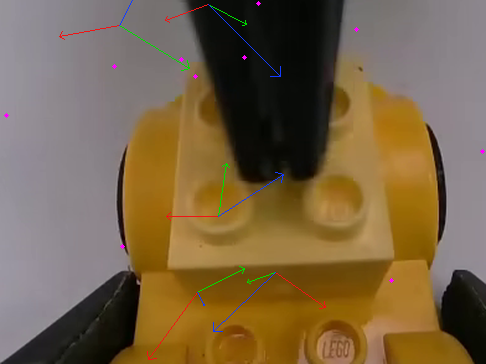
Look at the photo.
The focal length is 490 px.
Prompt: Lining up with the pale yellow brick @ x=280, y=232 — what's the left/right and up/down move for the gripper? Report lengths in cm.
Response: left by 0.1, up by 2.6

